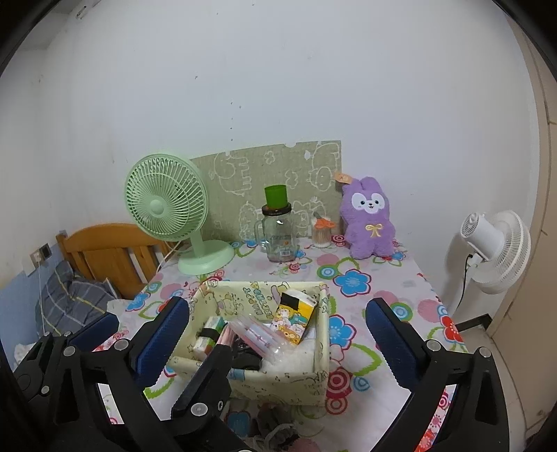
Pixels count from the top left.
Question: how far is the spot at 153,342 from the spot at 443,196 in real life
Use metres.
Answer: 0.793 meters

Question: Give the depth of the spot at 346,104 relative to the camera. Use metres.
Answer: 0.477 meters

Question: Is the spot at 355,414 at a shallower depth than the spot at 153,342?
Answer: No

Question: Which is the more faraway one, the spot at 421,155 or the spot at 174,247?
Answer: The spot at 174,247

